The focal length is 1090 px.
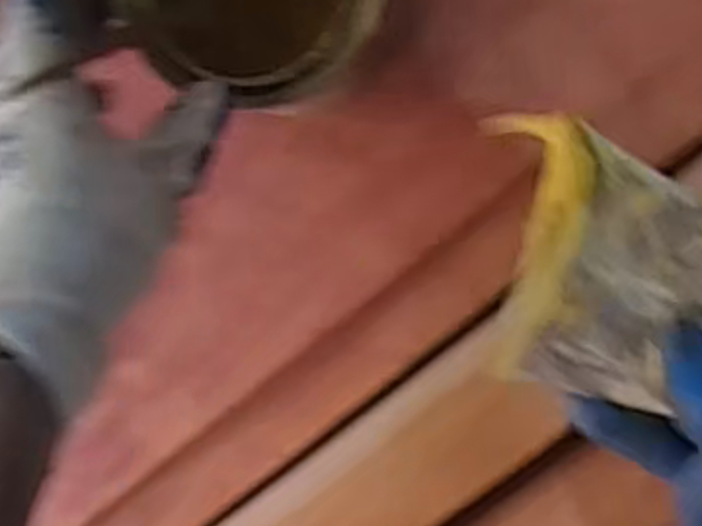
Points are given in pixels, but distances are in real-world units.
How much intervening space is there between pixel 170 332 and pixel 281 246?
0.246 ft

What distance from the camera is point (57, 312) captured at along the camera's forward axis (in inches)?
13.05

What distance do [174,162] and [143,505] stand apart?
0.918ft

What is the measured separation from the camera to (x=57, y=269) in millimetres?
336

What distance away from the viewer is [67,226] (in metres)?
0.344

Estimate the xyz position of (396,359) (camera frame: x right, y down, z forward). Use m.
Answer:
(0.024, 0.051, 0.584)

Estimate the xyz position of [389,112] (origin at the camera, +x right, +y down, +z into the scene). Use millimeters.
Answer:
(19, -77, 553)

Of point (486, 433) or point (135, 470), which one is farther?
point (135, 470)

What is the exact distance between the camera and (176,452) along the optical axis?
583 millimetres

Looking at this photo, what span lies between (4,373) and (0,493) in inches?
1.38

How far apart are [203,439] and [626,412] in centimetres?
28.3

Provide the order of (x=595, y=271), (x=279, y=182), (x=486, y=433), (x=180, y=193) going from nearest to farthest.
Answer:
1. (x=595, y=271)
2. (x=180, y=193)
3. (x=486, y=433)
4. (x=279, y=182)

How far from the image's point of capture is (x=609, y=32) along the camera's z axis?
54.1 cm

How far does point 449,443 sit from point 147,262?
7.56 inches

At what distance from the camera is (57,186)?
349 mm

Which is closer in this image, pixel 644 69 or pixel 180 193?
pixel 180 193

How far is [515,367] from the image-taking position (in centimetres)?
37.4

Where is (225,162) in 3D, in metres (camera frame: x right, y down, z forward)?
(-0.065, -0.051, 0.553)

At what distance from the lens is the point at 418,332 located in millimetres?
581

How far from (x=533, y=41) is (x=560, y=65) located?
18 mm

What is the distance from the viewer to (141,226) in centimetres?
36.8

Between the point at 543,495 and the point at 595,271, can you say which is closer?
the point at 595,271

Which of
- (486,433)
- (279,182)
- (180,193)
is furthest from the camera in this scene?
(279,182)
